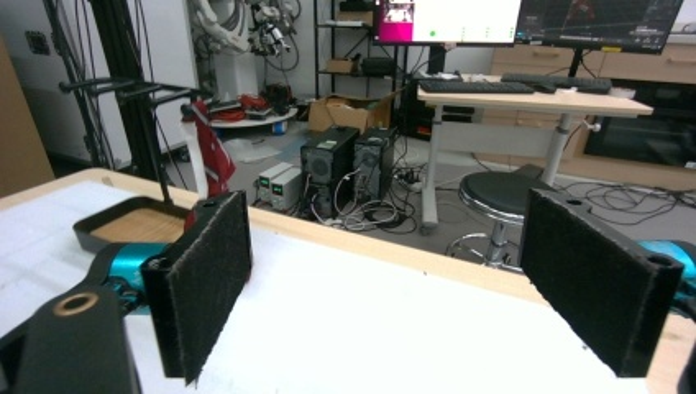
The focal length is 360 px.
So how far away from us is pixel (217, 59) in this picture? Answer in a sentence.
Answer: Pixel (217, 59) sits about 2.8 m away.
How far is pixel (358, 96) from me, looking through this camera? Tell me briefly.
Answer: Approximately 3.3 m.
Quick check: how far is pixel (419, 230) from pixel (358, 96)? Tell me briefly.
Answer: Best guess: 1.9 m.
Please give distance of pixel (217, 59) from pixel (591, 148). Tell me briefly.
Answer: About 2.8 m, straight-line.
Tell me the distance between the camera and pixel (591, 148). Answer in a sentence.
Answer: It's 2.2 m away.
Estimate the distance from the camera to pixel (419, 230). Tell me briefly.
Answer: Looks like 1.7 m.
